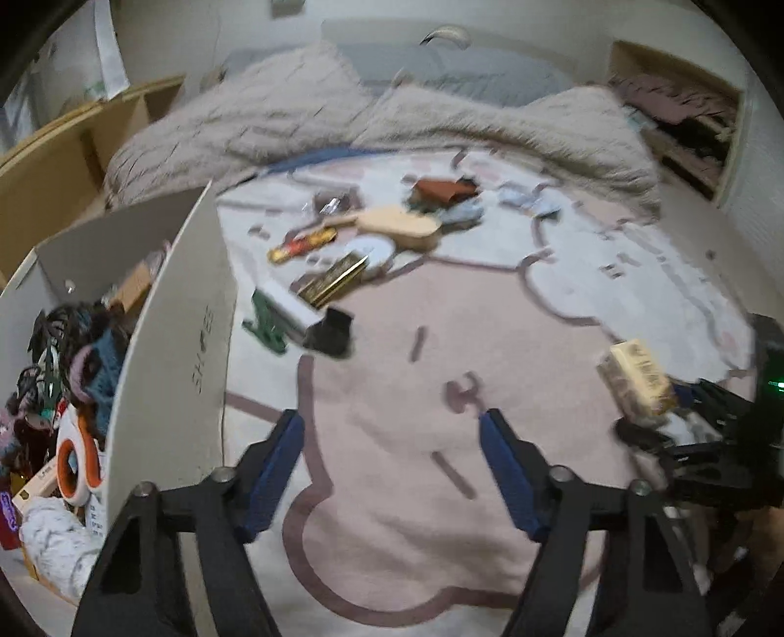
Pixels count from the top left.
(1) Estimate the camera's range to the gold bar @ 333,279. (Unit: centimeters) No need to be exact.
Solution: 26 centimeters.
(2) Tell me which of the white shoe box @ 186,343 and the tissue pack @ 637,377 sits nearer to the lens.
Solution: The white shoe box.
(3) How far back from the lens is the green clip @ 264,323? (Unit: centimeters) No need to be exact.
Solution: 22 centimeters.
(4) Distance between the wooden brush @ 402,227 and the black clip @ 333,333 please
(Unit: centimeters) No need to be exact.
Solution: 15 centimeters.
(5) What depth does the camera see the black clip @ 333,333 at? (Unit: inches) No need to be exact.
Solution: 8 inches.
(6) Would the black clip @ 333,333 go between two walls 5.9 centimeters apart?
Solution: Yes.
